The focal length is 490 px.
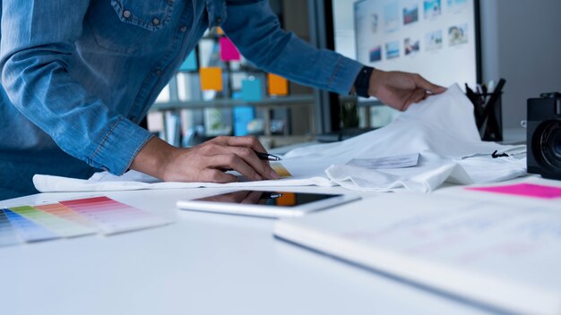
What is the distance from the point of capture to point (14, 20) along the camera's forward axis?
760 millimetres

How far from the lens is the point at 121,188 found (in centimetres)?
72

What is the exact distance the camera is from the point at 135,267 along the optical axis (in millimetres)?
354

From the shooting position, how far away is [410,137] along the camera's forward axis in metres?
0.93

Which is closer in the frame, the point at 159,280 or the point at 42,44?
the point at 159,280

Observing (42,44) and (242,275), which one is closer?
(242,275)

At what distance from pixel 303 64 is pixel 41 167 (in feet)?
2.19

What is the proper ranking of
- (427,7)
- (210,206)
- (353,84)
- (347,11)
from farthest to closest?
(347,11), (427,7), (353,84), (210,206)

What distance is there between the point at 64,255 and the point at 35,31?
0.49m

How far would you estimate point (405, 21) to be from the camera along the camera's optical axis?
5.67 feet

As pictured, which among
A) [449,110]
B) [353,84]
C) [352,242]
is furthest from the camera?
[353,84]

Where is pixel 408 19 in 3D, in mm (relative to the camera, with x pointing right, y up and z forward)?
(450, 487, 1716)

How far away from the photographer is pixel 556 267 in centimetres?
25

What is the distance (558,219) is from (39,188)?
709 mm

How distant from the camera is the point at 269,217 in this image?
47 cm

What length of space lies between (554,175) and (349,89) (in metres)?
0.66

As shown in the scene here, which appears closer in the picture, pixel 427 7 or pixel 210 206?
pixel 210 206

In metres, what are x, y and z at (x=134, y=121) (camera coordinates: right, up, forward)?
(-0.33, 0.08, 1.12)

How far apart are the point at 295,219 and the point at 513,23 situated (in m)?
1.32

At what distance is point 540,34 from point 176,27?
1067 millimetres

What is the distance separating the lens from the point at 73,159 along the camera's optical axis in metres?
1.09

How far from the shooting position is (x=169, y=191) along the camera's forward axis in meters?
0.69

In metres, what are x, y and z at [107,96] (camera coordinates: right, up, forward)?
(-0.37, 0.13, 1.06)
